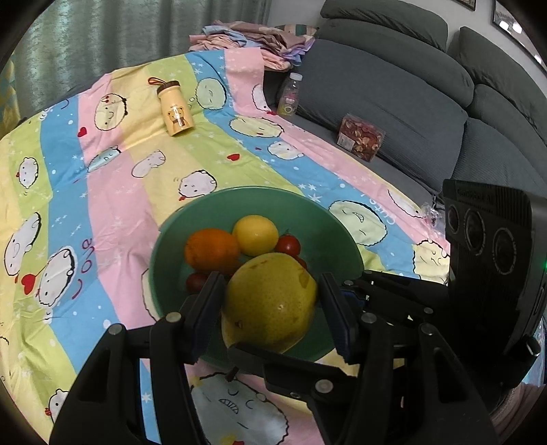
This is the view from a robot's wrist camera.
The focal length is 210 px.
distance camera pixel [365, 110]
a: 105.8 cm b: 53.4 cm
b
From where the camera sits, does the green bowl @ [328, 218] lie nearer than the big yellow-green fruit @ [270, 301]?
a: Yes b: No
b
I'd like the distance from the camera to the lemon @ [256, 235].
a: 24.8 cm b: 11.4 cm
a
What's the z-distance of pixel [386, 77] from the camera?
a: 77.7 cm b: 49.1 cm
b
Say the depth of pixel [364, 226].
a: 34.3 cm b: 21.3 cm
a
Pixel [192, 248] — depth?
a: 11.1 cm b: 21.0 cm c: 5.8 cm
b
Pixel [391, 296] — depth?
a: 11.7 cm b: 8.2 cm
a
